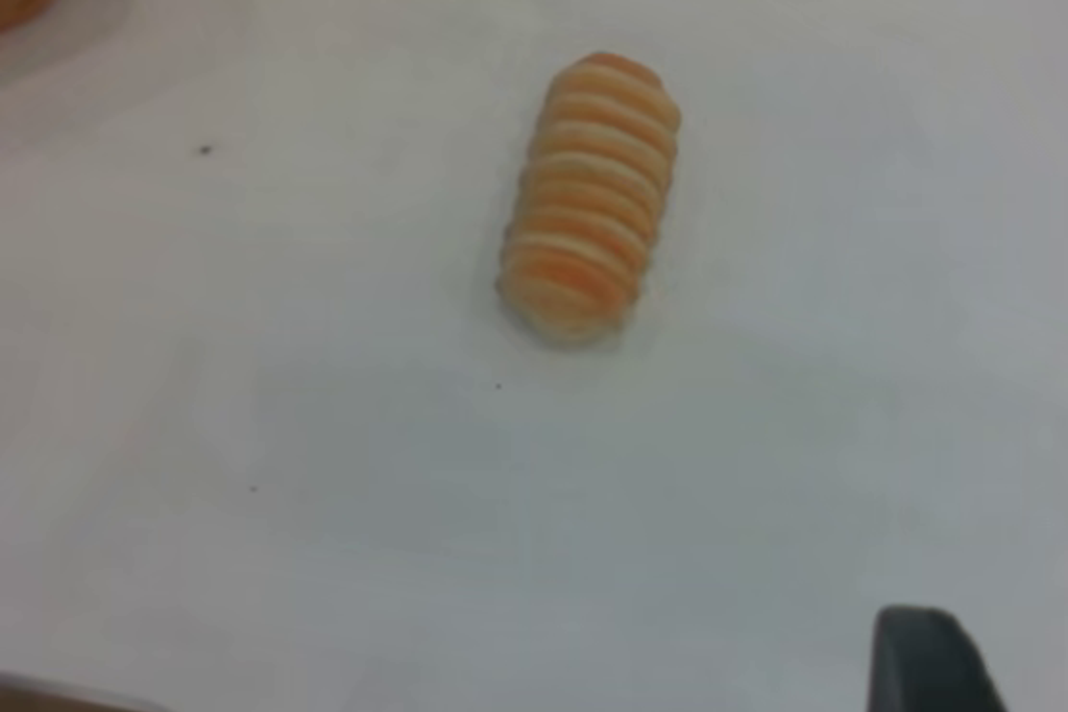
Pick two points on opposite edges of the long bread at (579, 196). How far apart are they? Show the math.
Real size ≈ 6.2 cm
Edges: (519, 181), (661, 217)
Size in the image = √((661 - 519)² + (217 - 181)²) = 146 px
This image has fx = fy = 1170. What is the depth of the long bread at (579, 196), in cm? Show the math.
Depth = focal length · real size / size in the image = 1170 · 6.2 / 146 = 49.7 cm
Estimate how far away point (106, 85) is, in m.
0.537
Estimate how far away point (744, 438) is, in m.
0.483
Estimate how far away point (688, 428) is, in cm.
48.3
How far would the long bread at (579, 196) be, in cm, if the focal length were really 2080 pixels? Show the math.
Depth = focal length · real size / size in the image = 2080 · 6.2 / 146 = 88.3 cm
